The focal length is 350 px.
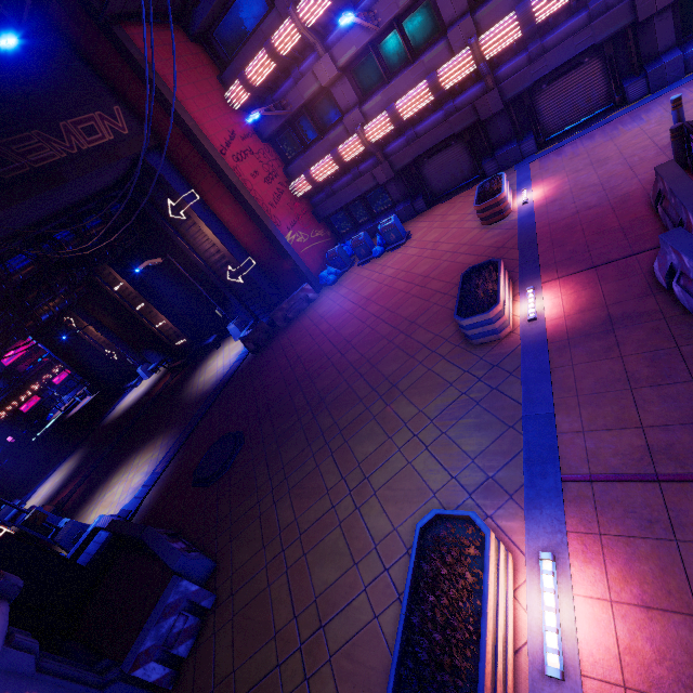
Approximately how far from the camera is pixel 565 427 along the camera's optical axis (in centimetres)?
545

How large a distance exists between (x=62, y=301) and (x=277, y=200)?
16427mm

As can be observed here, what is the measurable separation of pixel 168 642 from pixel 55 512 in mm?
14651

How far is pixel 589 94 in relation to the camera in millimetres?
12984

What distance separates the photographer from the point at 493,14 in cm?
1195

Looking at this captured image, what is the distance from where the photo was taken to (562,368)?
624cm

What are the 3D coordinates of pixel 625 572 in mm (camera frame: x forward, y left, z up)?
(3889, -3129, -2534)

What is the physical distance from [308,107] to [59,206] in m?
11.3

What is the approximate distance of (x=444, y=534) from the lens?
4.47 meters

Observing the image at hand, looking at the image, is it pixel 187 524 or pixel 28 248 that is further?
pixel 28 248

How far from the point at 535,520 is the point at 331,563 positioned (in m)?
3.49

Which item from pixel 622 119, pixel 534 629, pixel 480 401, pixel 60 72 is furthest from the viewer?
pixel 60 72

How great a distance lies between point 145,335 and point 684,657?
3005cm

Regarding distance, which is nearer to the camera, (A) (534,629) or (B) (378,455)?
(A) (534,629)

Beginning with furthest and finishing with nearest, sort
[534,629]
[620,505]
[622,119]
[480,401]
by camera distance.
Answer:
[622,119] > [480,401] > [620,505] > [534,629]

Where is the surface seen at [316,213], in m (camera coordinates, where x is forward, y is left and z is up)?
(19.31, 1.66, 7.39)

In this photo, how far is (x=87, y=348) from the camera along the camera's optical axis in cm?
3197

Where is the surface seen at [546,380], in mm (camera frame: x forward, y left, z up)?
(6234, -3595, -614)

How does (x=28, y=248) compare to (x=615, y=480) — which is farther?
(x=28, y=248)

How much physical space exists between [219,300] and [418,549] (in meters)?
19.3

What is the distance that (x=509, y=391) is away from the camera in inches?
258

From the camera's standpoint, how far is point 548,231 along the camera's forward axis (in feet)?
31.7

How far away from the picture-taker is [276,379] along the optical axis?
13195 millimetres
